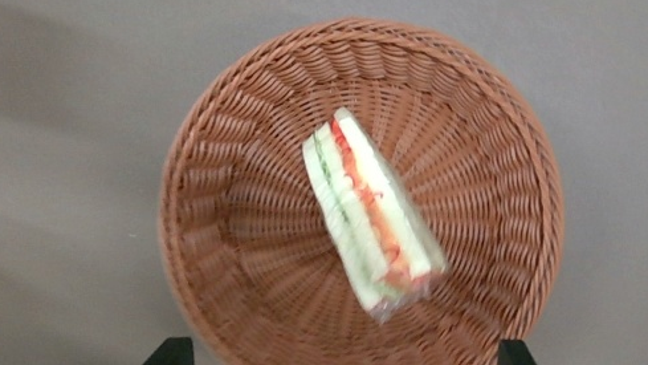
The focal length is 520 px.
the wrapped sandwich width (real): 0.06m
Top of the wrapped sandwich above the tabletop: 0.13m
